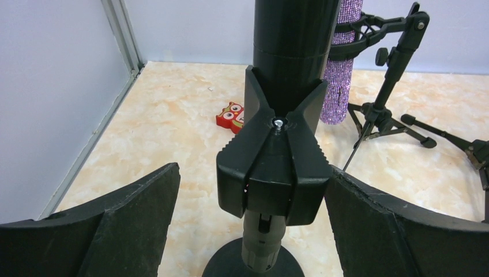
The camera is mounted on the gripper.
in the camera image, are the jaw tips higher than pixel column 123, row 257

yes

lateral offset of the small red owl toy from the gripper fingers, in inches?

left: 1.2

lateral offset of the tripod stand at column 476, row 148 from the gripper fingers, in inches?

right: 13.0

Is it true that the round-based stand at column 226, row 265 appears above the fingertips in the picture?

no

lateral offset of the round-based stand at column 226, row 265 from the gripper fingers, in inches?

left: 0.9

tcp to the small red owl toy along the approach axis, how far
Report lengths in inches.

8.1

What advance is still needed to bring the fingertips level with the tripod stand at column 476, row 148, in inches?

5.5

